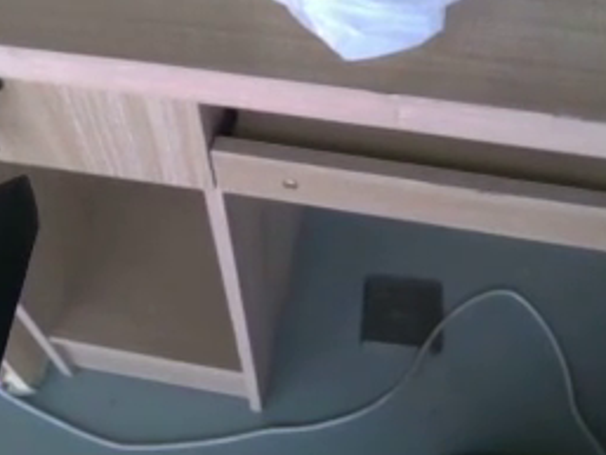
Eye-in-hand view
From the camera, how far is the spot at pixel column 593, row 425? Use a full sentence.

The z-distance from the camera to the spot at pixel column 593, row 425 is 106.2 cm.

Q: distance between the spot at pixel column 154, row 225 and the spot at pixel column 593, row 425? Use a full sentence.

The spot at pixel column 593, row 425 lies at a distance from the spot at pixel column 154, row 225 of about 66.3 cm.

How far does the camera sit from the spot at pixel column 508, row 347? Use a full sentence.

In this image, the depth of the spot at pixel column 508, row 347 is roughly 111.2 cm.

Where along the depth axis is the spot at pixel column 569, row 385, counting from the camera? Use a full sentence.

The photo places the spot at pixel column 569, row 385 at a depth of 108.9 cm.

Does the spot at pixel column 154, row 225 sit beyond the 60 cm mark from the camera?

Yes

How far does the spot at pixel column 168, row 262 sit from the spot at pixel column 569, row 385? Use a full sentence.

The segment joining the spot at pixel column 569, row 385 and the spot at pixel column 168, row 262 has a length of 58.5 cm.

